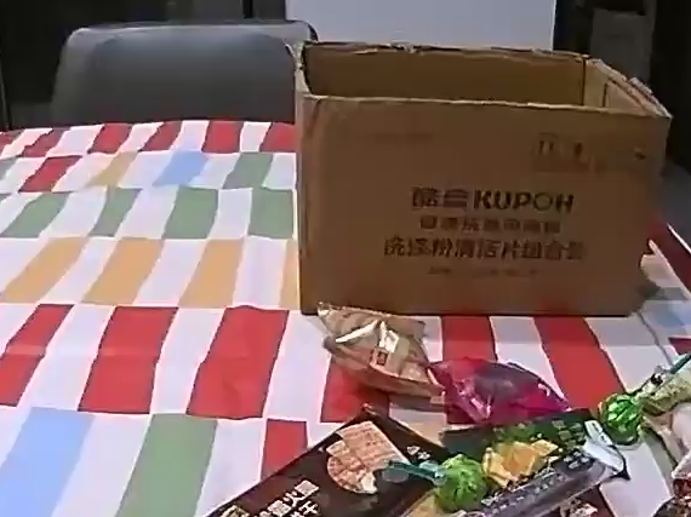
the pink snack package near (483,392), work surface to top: 30 millimeters
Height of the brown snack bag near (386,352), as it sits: 40 millimeters
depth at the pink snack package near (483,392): 365 millimeters
